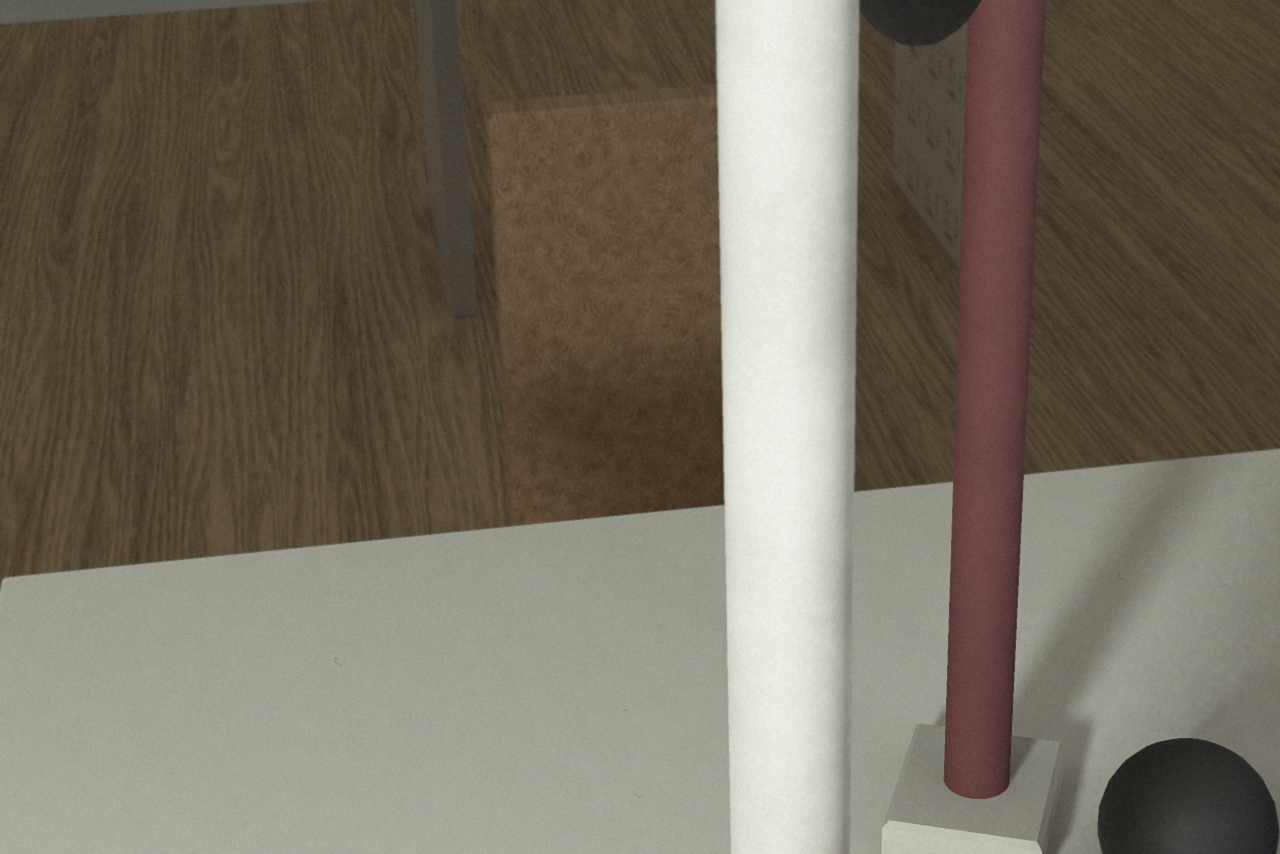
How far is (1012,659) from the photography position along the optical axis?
2.495 ft

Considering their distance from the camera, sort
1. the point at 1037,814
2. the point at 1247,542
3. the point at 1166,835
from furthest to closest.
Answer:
the point at 1247,542 → the point at 1037,814 → the point at 1166,835

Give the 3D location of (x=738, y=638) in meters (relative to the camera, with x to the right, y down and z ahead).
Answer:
(0.019, 0.041, 0.444)

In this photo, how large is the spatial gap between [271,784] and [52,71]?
12.778 ft

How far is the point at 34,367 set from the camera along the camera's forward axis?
127.39 inches

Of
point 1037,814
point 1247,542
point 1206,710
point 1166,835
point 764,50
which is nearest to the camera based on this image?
point 764,50

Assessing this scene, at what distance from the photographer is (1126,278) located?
3397 mm

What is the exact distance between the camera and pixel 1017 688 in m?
0.867

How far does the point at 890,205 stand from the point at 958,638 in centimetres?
298.6

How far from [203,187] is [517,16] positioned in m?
1.080

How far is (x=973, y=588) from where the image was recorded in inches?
29.28

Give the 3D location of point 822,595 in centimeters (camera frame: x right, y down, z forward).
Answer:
(3.4, 3.2, 43.5)

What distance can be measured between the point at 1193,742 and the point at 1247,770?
0.061ft

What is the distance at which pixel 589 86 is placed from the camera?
14.113 feet

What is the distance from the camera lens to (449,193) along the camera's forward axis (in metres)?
3.256

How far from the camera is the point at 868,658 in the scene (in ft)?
2.916

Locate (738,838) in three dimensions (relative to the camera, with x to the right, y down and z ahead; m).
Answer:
(0.020, 0.083, 0.466)

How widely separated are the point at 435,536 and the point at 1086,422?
2096 millimetres

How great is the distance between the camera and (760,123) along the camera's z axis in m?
0.393

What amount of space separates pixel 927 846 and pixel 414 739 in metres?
0.198

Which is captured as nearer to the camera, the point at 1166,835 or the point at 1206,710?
the point at 1166,835

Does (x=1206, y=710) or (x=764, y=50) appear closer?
(x=764, y=50)
